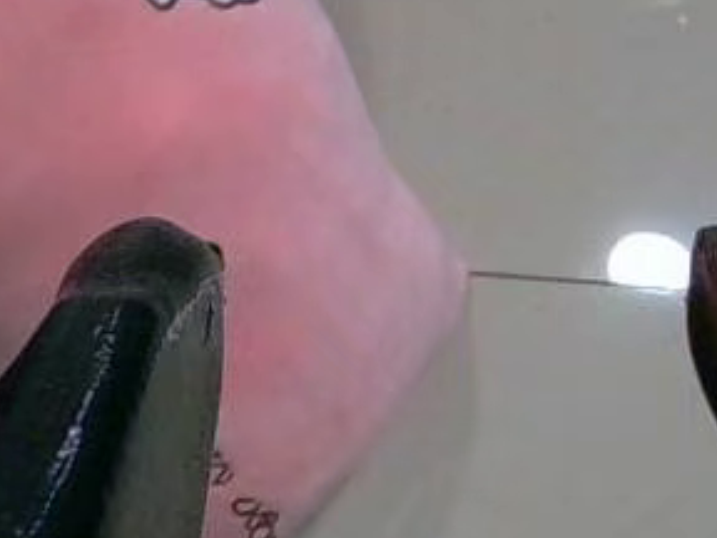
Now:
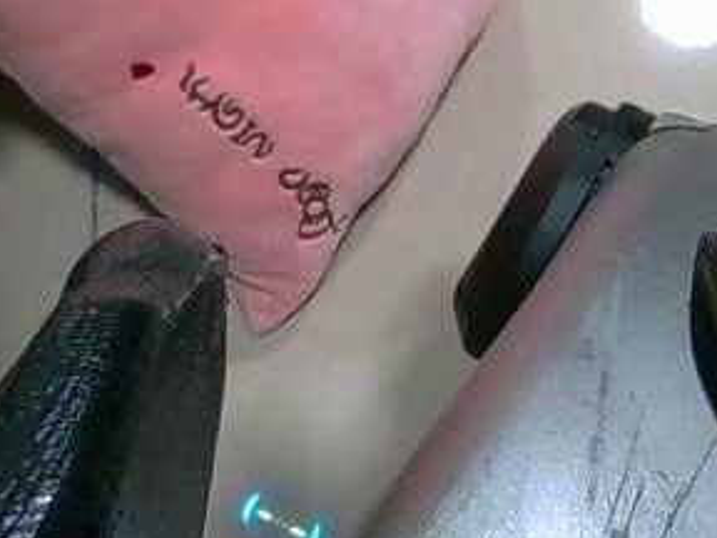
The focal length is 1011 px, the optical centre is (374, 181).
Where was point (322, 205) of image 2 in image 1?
[267, 530]
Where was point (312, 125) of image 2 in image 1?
[273, 457]
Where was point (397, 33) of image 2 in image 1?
[369, 372]
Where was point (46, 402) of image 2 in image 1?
on the gripper
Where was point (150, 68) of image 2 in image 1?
hidden
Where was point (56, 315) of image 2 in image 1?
on the gripper
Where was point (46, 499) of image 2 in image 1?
on the gripper
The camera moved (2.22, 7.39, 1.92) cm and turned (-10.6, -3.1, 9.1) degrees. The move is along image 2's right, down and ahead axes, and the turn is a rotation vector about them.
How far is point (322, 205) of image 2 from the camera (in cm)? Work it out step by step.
In image 1: (267, 530)
Lens distortion: small
Corrected for the turn = (267, 530) rotated by (10.6, 3.1, -9.1) degrees = (365, 339)
Shift in y = 339 - 205 = 134 px
Pixels from centre = 339 - 181 = 158 px
Depth = (focal length * move down - pixels from centre * move ahead) / shift = (1011 * 7.39 - 158 * 1.92) / 134 = (7471.29 - 303.36) / 134 = 7167.93 / 134 = 53.5 cm
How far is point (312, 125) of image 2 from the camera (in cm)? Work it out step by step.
In image 1: (273, 457)
Lens distortion: small
Corrected for the turn = (273, 457) rotated by (10.6, 3.1, -9.1) degrees = (359, 271)
Shift in y = 271 - 125 = 146 px
Pixels from centre = 271 - 181 = 90 px
Depth = (focal length * move down - pixels from centre * move ahead) / shift = (1011 * 7.39 - 90 * 1.92) / 146 = (7471.29 - 172.8) / 146 = 7298.49 / 146 = 50.0 cm
